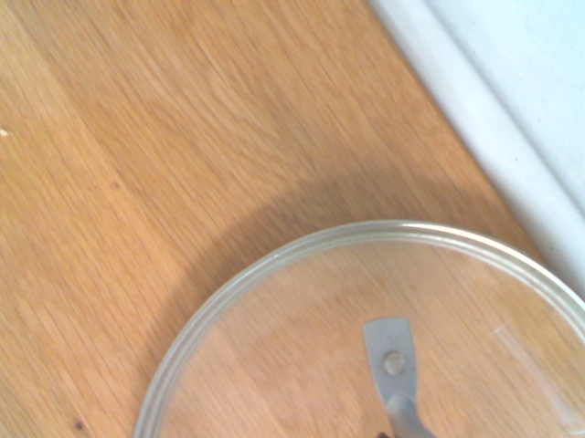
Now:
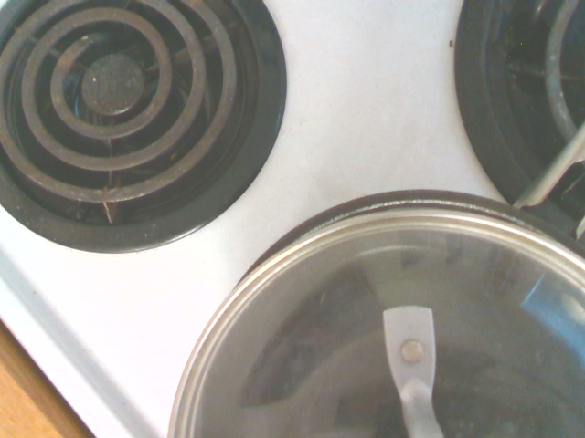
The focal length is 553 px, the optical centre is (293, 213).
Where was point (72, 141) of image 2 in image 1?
out of view
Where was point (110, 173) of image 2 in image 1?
out of view
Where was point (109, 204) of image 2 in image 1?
out of view
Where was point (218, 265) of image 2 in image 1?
out of view
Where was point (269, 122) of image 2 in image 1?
out of view
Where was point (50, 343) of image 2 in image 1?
[430, 21]
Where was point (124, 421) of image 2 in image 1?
[527, 148]
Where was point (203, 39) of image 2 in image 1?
out of view
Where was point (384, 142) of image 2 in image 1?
out of view
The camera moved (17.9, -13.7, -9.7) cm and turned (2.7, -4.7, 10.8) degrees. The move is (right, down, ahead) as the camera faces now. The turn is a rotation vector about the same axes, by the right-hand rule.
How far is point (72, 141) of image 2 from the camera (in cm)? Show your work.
In image 1: out of view, so can't triangulate
Depth by eye ≈ 30.7 cm
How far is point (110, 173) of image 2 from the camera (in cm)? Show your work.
In image 1: out of view, so can't triangulate
Depth by eye ≈ 29.9 cm
